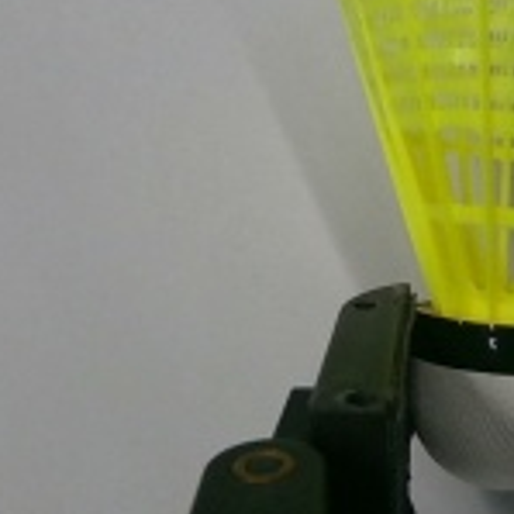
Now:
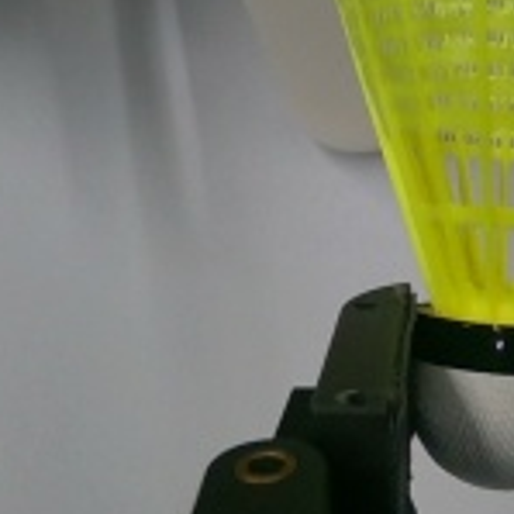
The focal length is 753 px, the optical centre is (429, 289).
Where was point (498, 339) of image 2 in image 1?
moved
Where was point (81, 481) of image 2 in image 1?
out of view
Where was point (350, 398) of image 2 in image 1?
on the gripper
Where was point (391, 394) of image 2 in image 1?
on the gripper
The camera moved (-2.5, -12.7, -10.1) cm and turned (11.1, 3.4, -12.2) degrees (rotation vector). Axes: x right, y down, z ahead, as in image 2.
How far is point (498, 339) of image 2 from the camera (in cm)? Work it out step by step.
Same point in image 1: it moved, so can't triangulate
Depth ≈ 8.8 cm
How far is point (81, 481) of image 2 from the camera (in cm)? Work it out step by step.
Same point in image 1: out of view, so can't triangulate
Depth ≈ 27.2 cm
